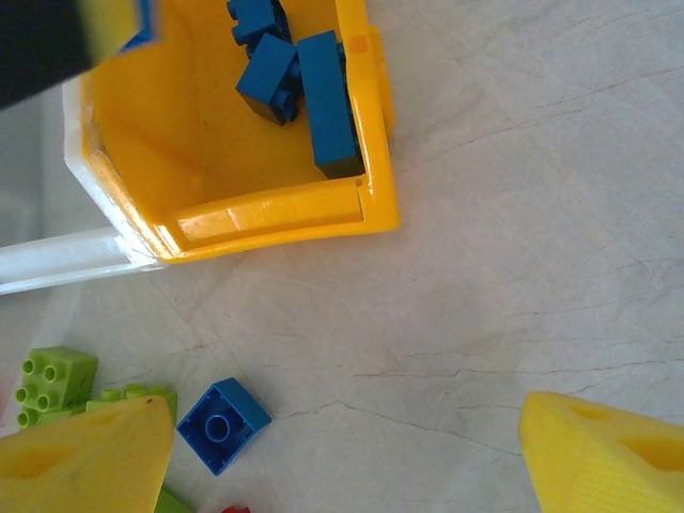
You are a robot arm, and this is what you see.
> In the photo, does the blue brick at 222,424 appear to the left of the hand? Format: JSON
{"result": true}
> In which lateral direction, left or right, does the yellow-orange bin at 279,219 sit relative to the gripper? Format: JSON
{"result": "left"}
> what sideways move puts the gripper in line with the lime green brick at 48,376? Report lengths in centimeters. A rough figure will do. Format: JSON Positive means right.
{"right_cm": -16}
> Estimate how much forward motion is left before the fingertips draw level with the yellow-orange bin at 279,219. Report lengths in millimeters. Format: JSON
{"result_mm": 111}
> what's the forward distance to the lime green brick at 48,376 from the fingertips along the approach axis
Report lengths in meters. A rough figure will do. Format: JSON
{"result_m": 0.11}
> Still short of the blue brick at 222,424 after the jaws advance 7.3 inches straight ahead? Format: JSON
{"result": false}
